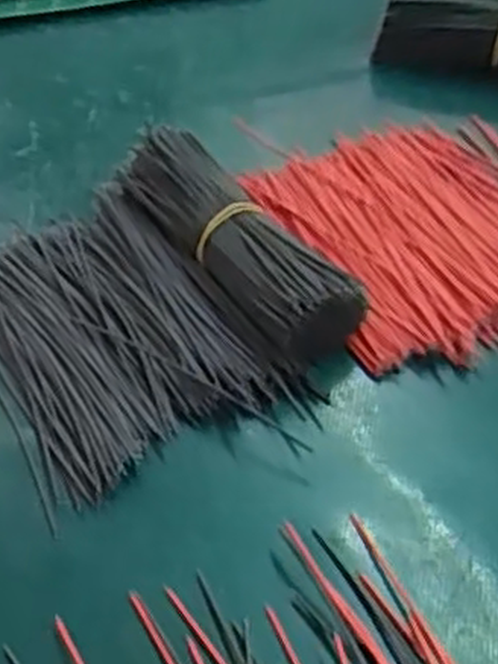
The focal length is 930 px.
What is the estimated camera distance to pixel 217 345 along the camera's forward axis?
1.146 ft

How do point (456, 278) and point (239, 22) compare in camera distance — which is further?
point (239, 22)

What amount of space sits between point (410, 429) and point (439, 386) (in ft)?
0.078

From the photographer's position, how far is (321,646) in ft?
0.923

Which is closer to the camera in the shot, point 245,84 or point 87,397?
point 87,397

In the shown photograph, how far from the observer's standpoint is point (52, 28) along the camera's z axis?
52.2 cm

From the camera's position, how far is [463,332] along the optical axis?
357 mm

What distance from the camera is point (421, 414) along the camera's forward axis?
1.151ft

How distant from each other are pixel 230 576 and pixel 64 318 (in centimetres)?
12.4

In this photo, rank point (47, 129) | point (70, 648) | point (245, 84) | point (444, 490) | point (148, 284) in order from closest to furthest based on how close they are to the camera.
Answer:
point (70, 648) → point (444, 490) → point (148, 284) → point (47, 129) → point (245, 84)

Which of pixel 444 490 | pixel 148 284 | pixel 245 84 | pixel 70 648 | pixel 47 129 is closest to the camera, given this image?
pixel 70 648

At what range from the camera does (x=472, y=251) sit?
1.290 feet

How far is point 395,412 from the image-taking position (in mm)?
351

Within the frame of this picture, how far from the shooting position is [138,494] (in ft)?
1.043

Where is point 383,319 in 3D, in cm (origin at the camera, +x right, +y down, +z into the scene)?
(5.0, -0.4, 36.0)

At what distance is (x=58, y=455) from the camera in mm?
322

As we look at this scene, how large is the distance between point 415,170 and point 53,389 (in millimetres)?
188

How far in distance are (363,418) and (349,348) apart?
3.0 cm

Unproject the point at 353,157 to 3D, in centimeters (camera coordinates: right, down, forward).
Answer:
(4.4, -7.5, 42.9)

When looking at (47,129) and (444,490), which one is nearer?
(444,490)

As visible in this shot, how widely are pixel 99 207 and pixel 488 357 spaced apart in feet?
0.558

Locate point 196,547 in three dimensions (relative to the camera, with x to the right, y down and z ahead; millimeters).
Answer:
(-17, 72, 305)

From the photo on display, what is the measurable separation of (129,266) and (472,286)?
5.33 inches
